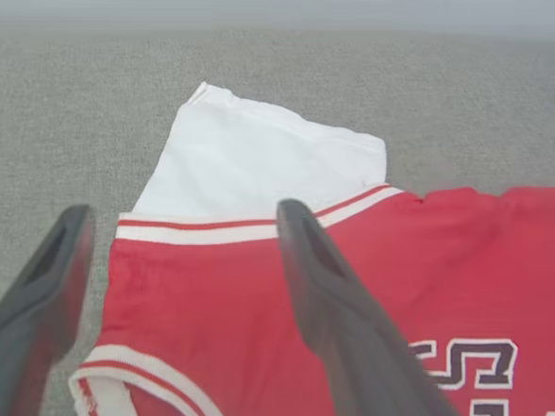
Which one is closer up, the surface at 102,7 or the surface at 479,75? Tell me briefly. The surface at 479,75 is the nearer one.
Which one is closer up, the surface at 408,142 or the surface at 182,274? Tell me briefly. The surface at 182,274 is the nearer one.
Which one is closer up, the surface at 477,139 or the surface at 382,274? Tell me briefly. The surface at 382,274 is the nearer one.
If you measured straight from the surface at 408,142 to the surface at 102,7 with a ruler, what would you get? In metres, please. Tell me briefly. 0.378 metres
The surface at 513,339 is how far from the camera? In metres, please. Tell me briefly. Its depth is about 0.264 metres.
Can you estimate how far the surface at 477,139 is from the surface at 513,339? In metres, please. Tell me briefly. It's about 0.150 metres.
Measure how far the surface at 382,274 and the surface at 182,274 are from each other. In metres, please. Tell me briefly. I'd say 0.109 metres.
